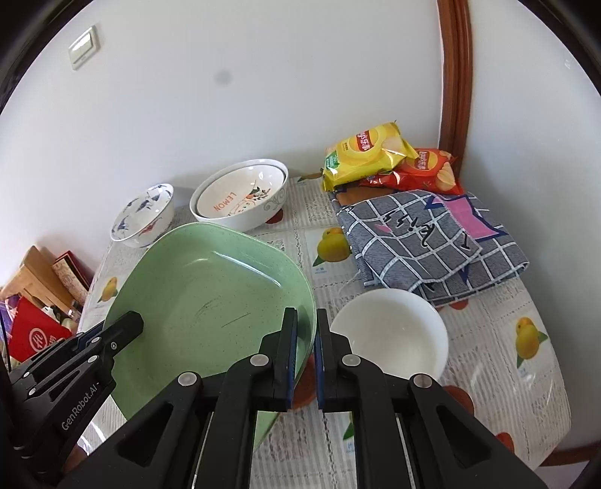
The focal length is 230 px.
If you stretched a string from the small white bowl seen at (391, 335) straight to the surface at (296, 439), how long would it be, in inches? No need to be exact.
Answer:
6 inches.
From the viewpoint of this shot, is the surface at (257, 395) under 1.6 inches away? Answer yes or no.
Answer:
No.
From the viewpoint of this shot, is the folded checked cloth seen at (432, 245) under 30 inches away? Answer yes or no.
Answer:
Yes.
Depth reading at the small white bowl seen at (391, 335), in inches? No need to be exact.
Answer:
10 inches.
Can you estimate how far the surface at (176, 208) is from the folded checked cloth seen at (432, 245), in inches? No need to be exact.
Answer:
23 inches.
